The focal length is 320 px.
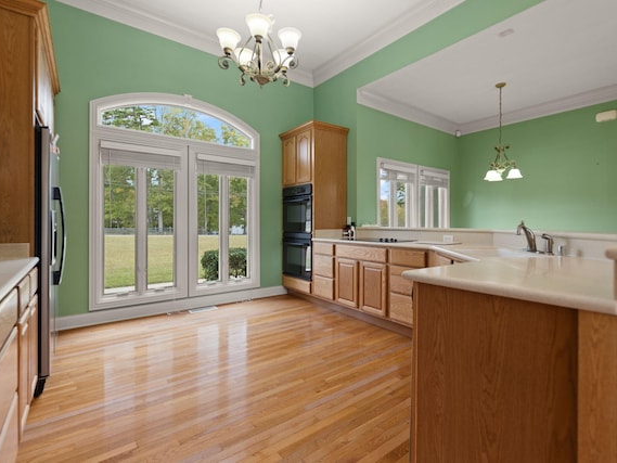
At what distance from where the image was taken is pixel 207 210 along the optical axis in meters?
4.31

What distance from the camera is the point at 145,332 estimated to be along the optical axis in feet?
10.8

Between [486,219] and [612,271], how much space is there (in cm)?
537

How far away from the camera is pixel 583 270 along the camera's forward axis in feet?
4.19

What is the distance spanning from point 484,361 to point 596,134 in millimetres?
5604

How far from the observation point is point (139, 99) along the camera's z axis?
3797 mm

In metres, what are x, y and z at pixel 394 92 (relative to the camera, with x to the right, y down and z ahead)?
(1.31, -2.11, 4.77)

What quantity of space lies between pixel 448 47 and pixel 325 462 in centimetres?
387

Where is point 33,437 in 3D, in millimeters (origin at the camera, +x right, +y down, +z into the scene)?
(-1425, 1068, 1710)

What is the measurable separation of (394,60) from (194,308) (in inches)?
159

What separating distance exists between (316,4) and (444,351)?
382 centimetres

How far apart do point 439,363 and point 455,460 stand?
0.32m

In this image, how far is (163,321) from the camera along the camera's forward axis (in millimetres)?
3640

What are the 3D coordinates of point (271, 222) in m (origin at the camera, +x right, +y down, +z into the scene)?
(-0.55, -0.13, 4.81)

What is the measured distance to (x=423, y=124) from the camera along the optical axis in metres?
5.71

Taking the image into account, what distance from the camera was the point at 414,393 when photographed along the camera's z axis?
120 centimetres

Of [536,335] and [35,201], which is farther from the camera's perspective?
[35,201]

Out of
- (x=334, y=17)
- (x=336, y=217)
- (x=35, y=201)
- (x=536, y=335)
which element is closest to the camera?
(x=536, y=335)

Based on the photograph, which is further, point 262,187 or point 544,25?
point 262,187

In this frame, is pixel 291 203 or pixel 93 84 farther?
pixel 291 203

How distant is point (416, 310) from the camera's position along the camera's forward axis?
1.22m

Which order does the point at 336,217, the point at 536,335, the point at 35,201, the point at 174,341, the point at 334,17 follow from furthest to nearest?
the point at 336,217 → the point at 334,17 → the point at 174,341 → the point at 35,201 → the point at 536,335

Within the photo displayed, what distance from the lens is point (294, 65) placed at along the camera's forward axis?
8.46 feet
